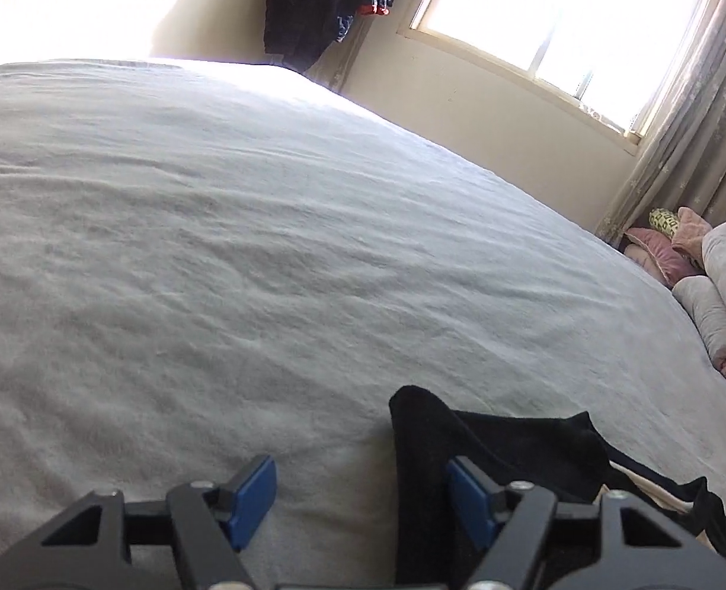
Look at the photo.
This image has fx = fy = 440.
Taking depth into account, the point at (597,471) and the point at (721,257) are 103 cm apart.
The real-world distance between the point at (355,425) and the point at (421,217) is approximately 37 cm.
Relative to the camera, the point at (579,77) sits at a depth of 206 cm.
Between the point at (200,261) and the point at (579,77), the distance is 254 cm.
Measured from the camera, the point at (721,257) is 86 cm away.
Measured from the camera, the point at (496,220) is 70 cm away.
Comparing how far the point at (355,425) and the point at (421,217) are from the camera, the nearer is the point at (355,425).
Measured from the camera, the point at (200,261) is 25 cm away.
